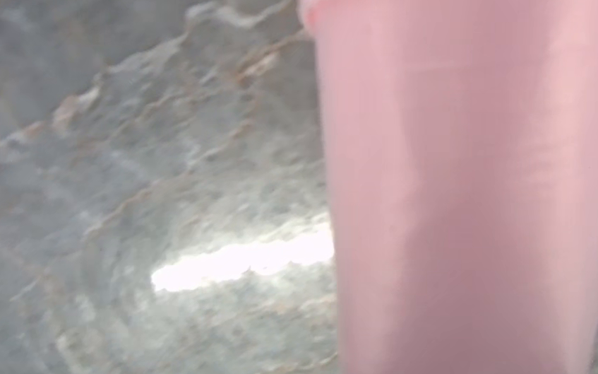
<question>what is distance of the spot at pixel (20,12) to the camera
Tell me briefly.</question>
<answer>10.5cm or so.</answer>
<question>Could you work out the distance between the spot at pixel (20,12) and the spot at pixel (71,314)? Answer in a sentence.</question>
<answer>It's about 6.8cm.</answer>
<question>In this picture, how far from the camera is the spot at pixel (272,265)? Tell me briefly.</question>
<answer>Looks like 11.9cm.</answer>
